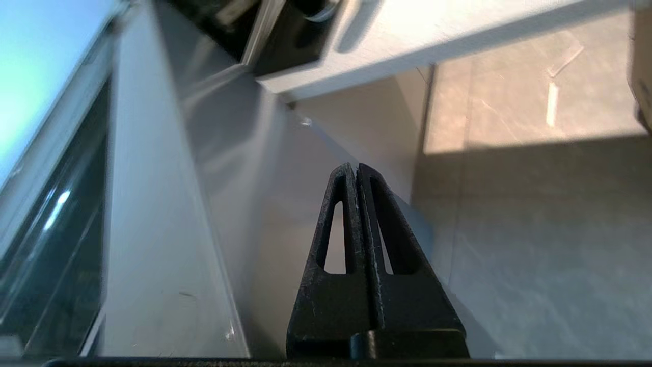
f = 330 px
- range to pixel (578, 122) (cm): 114.4
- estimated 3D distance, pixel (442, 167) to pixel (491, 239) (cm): 36.0
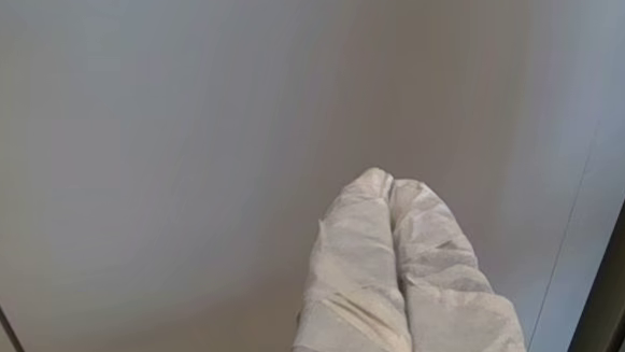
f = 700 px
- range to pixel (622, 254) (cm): 73.3
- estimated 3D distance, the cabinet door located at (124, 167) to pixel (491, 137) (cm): 26.8
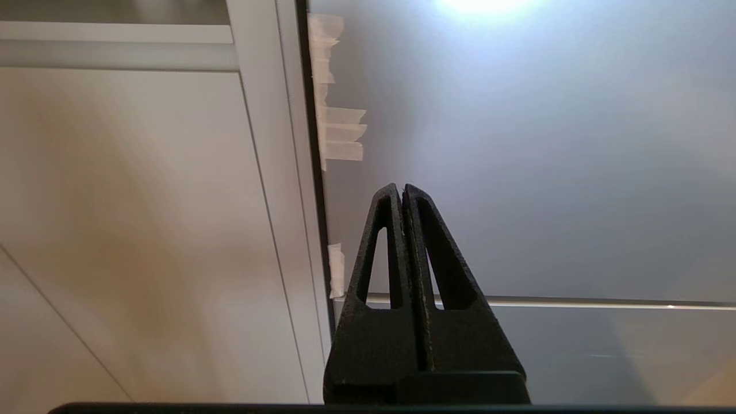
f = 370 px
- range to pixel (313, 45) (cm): 42.2
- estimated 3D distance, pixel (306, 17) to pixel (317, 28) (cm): 1.6
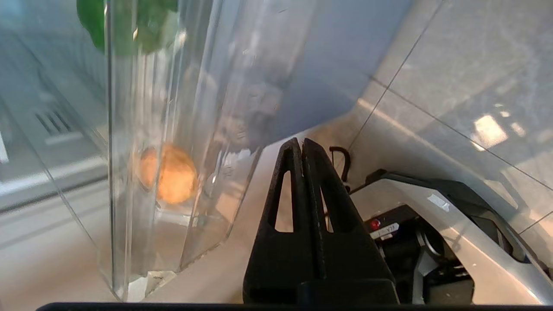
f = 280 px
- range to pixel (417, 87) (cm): 95.7
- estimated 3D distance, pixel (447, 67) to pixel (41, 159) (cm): 104.6
